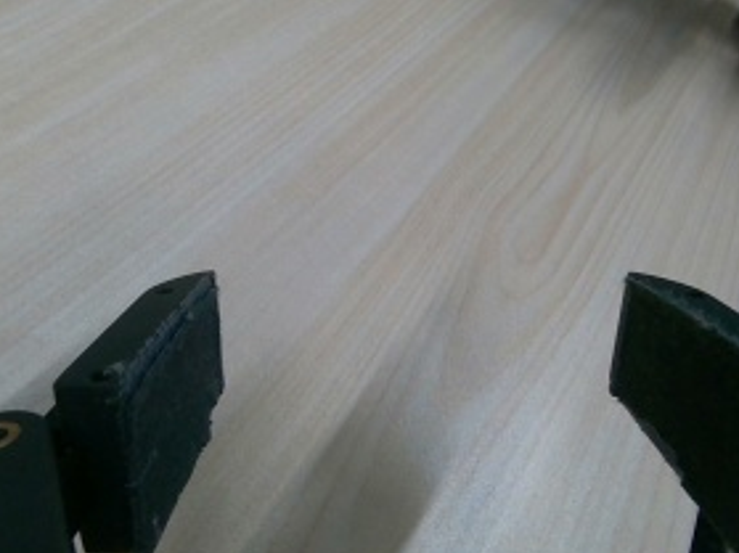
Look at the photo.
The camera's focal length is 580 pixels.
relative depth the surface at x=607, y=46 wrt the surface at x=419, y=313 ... 10.3 centimetres
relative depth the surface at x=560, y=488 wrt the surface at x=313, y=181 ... -2.1 centimetres
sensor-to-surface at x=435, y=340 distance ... 14.5 centimetres
